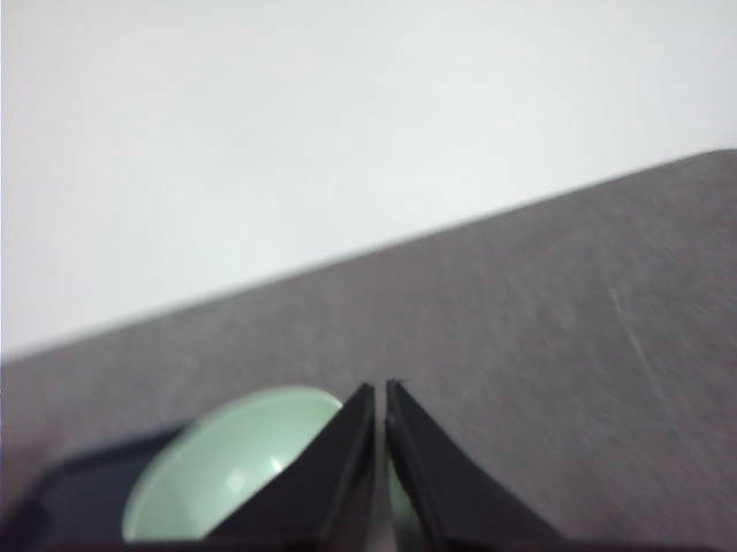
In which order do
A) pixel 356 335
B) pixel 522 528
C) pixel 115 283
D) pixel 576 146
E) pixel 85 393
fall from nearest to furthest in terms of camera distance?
pixel 522 528, pixel 356 335, pixel 85 393, pixel 576 146, pixel 115 283

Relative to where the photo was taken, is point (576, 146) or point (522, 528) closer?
point (522, 528)

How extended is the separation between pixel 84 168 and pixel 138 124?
0.10m

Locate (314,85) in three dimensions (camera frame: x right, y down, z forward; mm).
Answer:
(-81, -242, 666)

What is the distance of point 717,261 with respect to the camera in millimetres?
453

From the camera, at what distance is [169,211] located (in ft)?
2.38

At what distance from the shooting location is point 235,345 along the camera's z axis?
0.58 m

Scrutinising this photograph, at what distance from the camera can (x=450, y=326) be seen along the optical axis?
48.3cm

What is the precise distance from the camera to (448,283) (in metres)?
0.57

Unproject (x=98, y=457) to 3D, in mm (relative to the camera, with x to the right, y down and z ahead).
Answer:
(-238, 155, 444)

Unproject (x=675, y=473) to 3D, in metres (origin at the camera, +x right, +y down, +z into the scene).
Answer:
(0.157, 0.105, 0.277)

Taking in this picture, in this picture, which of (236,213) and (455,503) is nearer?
(455,503)

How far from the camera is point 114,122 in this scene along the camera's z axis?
67.8cm

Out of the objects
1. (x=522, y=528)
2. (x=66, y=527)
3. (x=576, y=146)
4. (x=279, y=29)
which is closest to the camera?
(x=522, y=528)

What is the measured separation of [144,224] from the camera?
0.73m

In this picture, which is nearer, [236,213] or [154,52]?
[154,52]

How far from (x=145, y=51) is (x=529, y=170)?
51.5cm

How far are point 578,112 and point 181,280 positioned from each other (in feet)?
1.97

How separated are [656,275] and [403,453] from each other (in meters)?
0.44

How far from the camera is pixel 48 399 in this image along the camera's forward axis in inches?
23.23

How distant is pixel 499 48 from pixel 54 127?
1.898 ft

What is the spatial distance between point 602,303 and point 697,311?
0.228 ft

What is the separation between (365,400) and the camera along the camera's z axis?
0.372 ft
